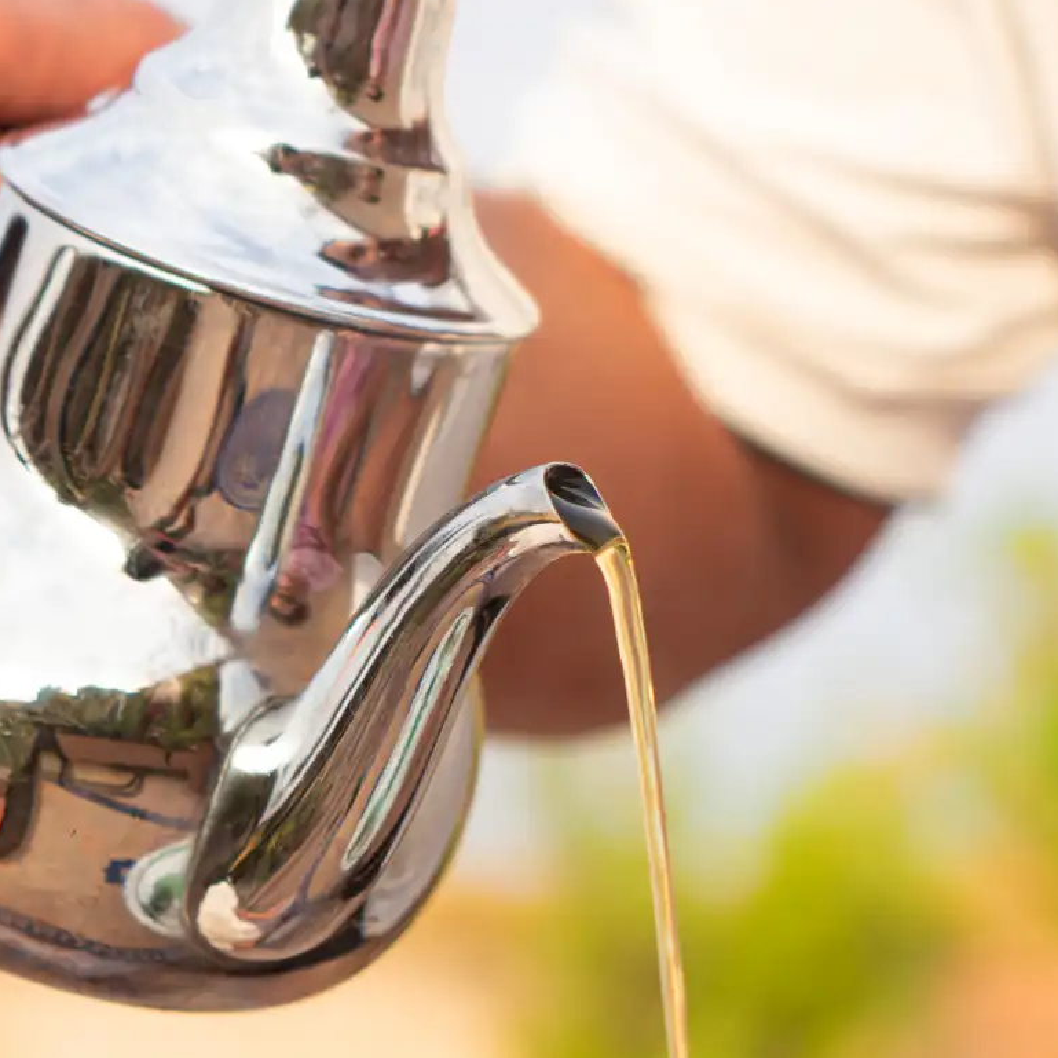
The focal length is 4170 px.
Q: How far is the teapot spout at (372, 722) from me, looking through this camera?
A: 59.4 centimeters.
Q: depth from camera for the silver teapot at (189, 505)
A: 60.3 centimeters.
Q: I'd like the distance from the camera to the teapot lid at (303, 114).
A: 60.4 centimeters.
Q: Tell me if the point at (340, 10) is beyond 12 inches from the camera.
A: Yep.
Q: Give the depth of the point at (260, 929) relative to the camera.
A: 60.2 centimeters.
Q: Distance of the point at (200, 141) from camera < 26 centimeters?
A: Nope.
